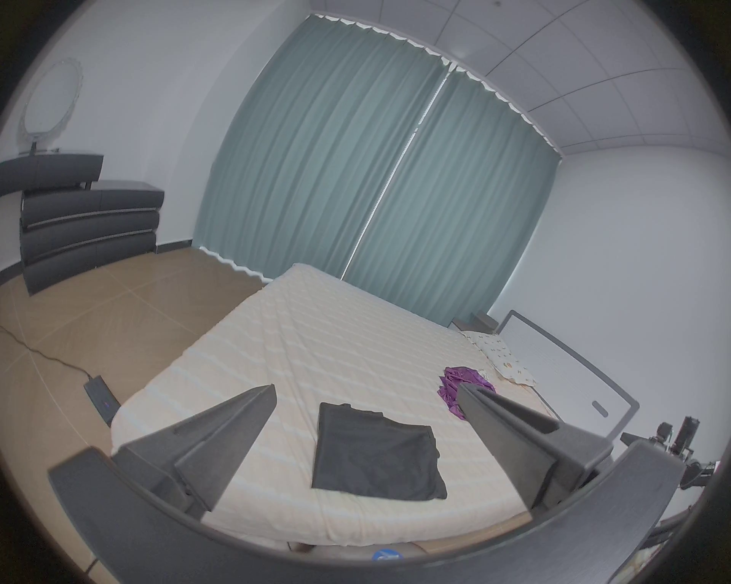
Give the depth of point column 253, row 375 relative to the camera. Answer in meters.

0.44

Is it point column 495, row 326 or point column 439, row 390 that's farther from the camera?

point column 495, row 326

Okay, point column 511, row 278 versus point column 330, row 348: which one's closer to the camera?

point column 330, row 348

